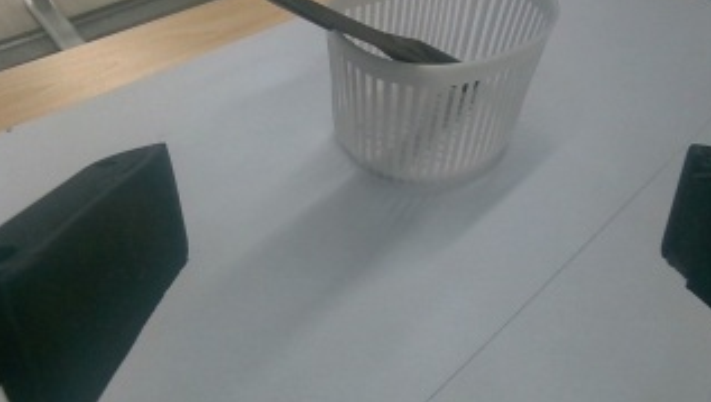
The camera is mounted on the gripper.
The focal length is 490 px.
### How far into the scene is the basket at [440, 72], counting from the camera?
A. 7.1 centimetres
B. 12.8 centimetres
C. 3.9 centimetres
D. 23.0 centimetres
D

### I want the depth gap: how far behind pixel [241, 324] is pixel [687, 99]?
A. 6.6 centimetres
B. 3.5 centimetres
C. 23.0 centimetres
D. 12.3 centimetres
D

### Looking at this photo, would you say pixel [418, 70] is nearer to the camera than pixel [104, 214]?
A. Yes
B. No
B

### how far away is pixel [241, 324] from the basket at [440, 72]
A. 15.7 centimetres
B. 28.5 centimetres
C. 8.6 centimetres
D. 4.7 centimetres
A

